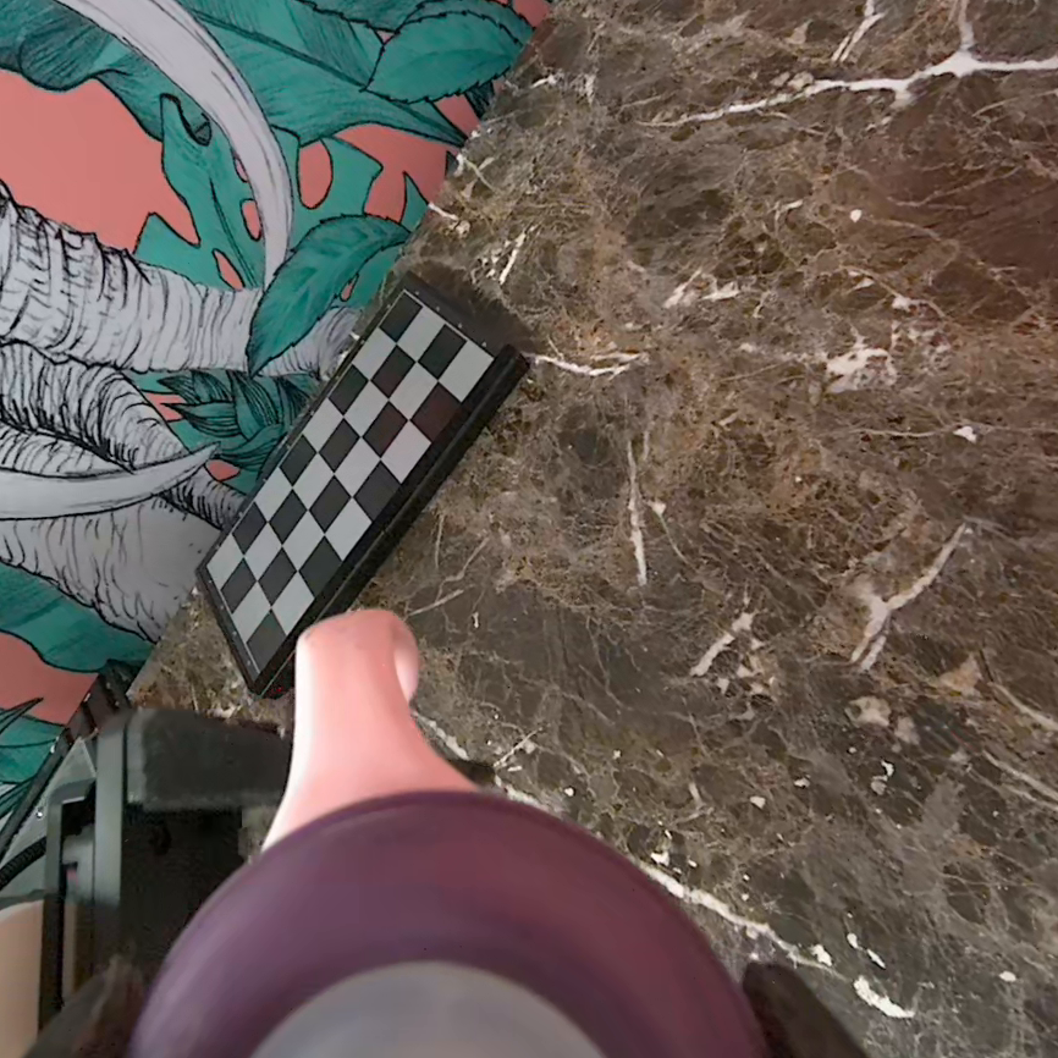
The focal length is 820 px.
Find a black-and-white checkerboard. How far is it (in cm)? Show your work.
Location: (417, 387)
Edges: (227, 636), (463, 321)
Size in pixels = sqrt((463 - 227)^2 + (636 - 321)^2) = 394 px
Physical size ≈ 26.8 cm
Depth = focal length * physical size / size in pixels = 820 * 26.8 / 394 = 55.8 cm
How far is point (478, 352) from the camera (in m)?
0.53
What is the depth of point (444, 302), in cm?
57.8
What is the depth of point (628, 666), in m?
0.42
